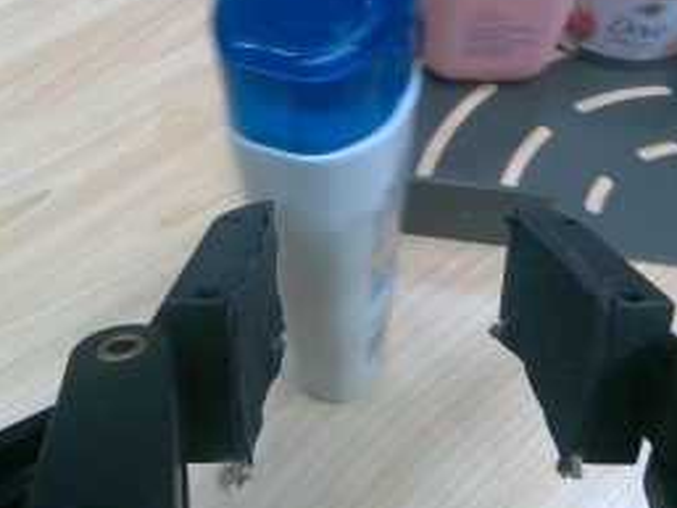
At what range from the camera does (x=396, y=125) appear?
0.109 metres

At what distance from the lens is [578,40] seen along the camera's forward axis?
12.10 inches

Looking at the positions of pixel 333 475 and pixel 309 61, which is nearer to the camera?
pixel 309 61

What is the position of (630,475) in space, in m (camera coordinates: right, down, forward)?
(0.106, 0.080, 0.209)

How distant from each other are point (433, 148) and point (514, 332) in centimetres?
19.2

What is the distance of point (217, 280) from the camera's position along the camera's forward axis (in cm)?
8.1

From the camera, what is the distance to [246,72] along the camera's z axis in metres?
0.091

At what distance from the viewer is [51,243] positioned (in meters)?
0.265

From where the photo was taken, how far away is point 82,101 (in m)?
0.312

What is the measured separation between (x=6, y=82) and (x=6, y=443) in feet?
1.046

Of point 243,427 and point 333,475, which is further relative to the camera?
point 333,475

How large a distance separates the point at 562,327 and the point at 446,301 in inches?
6.28

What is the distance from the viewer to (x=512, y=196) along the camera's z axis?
227mm

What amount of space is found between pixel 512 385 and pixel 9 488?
195mm

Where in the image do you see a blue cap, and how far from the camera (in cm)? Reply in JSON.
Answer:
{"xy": [320, 64], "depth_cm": 8.9}

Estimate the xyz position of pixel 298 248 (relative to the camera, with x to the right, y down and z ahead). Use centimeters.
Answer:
(-0.9, -0.1, 13.3)

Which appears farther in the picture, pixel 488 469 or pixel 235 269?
pixel 488 469

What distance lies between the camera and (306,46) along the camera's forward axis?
8.9cm
